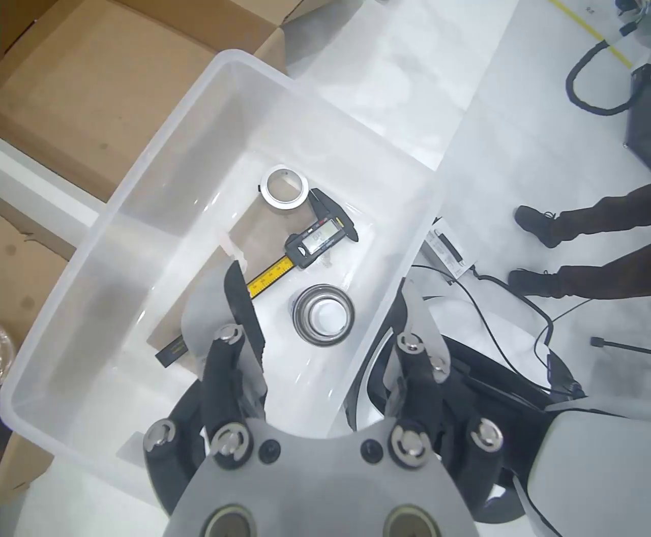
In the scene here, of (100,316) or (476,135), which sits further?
(476,135)

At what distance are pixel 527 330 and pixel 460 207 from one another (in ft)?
2.092

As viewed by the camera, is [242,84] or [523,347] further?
[523,347]

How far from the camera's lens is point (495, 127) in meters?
1.154

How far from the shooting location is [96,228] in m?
0.147

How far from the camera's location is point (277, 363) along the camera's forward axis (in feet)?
0.823

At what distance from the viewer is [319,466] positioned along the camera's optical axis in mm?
56

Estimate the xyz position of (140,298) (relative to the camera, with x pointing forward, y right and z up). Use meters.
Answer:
(0.226, -0.171, -0.018)

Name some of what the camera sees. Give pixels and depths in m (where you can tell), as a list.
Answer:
- digital caliper (320, 239): 0.251 m
- clear plastic bin (169, 152)

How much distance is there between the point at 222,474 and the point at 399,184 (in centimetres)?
22.9

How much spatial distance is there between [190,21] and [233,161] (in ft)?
0.542

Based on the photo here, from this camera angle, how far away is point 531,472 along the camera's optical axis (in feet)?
0.995

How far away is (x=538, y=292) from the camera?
1015 mm

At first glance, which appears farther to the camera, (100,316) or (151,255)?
(151,255)

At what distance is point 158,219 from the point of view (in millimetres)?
193

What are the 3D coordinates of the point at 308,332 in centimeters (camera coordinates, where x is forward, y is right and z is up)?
(16.2, -0.8, -3.5)

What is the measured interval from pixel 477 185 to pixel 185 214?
4.235ft

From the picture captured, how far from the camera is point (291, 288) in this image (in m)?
0.259
